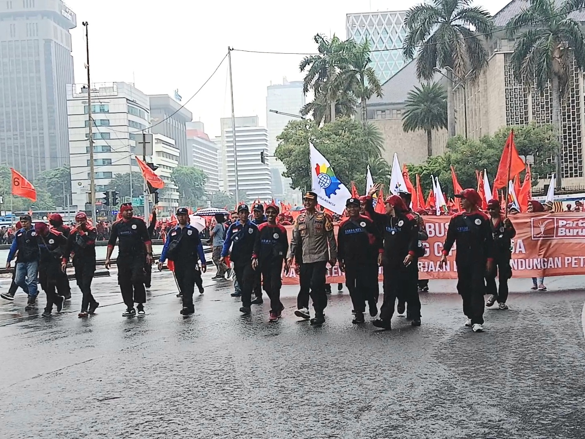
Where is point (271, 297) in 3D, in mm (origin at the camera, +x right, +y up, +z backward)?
(-292, -1114, -10761)

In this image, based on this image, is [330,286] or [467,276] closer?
[467,276]

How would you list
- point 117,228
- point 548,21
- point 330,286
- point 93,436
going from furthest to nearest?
point 548,21
point 330,286
point 117,228
point 93,436

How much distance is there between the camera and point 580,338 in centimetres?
860

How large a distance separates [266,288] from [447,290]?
4532 mm

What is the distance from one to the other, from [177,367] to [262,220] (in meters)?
6.06

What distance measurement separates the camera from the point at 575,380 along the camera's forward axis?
21.6ft

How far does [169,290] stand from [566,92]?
43705 mm

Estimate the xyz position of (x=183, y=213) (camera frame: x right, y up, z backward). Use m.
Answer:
(-1.78, 0.10, -12.32)

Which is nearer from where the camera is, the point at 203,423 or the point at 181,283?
the point at 203,423

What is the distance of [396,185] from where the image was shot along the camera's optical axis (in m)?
19.7

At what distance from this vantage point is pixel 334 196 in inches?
628

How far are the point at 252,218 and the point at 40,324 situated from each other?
480cm

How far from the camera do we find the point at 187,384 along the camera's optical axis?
6.83 meters

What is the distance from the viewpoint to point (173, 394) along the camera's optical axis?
21.3 feet

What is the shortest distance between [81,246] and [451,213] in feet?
53.1

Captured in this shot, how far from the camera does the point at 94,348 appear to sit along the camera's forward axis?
9031 mm

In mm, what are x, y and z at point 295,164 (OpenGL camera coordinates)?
(213, 3830, -52563)

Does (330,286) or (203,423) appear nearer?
(203,423)

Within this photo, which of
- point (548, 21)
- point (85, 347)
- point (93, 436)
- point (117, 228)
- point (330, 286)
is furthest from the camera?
point (548, 21)

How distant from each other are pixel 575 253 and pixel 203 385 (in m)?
9.89

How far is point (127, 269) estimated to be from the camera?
11822mm

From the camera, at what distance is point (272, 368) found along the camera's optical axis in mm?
7432
